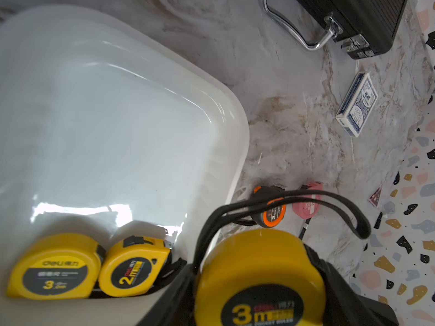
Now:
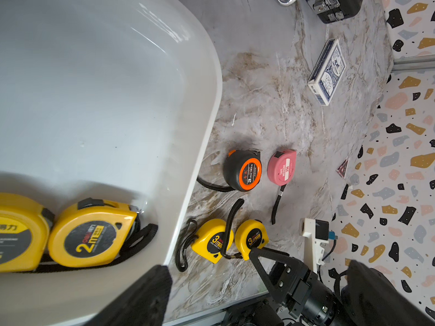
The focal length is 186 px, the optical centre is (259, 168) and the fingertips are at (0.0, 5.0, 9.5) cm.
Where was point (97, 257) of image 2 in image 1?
[136, 288]
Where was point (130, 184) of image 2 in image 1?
[165, 221]
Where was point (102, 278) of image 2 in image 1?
[139, 305]
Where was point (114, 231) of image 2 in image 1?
[150, 265]
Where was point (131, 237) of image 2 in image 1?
[164, 269]
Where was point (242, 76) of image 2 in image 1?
[269, 118]
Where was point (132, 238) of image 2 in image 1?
[165, 270]
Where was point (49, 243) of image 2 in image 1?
[100, 276]
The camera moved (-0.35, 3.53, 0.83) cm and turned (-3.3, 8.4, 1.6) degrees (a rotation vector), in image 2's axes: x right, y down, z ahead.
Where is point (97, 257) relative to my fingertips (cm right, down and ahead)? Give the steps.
In image 1: (136, 288)
Lens distortion: small
Corrected for the turn = (136, 288) rotated by (3.3, -8.4, -1.6) degrees = (102, 290)
Shift in y = 290 − 257 = 33 px
Pixels from centre = 290 − 168 = 122 px
Depth = (focal length × move down − pixels from centre × move ahead) / shift = (186 × 3.53 − 122 × 0.83) / 33 = (656.58 − 101.26) / 33 = 555.32 / 33 = 16.8 cm
Right of the camera ≈ -14.7 cm
Down from the camera ≈ 7.5 cm
From the fingertips = (right, down, depth) − fingertips = (-14.7, 7.5, 16.8) − (0.0, 5.0, 9.5) = (-14.7, 2.5, 7.3) cm
Between the fingers? no
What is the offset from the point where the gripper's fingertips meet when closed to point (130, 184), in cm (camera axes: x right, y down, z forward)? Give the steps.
In image 1: (165, 221)
Lens distortion: small, but non-square pixels can throw off triangulation
Depth by eye ≈ 20.0 cm
Right of the camera = (x − centre x) × depth / focal length = (130 − 259) × 20.0 / 186 = -13.9 cm
Down from the camera = (y − centre y) × depth / focal length = (184 − 168) × 20.0 / 186 = 1.7 cm
From the fingertips = (right, down, depth) − fingertips = (-13.9, 1.7, 20.0) − (0.0, 5.0, 9.5) = (-13.9, -3.3, 10.5) cm
Between the fingers? no
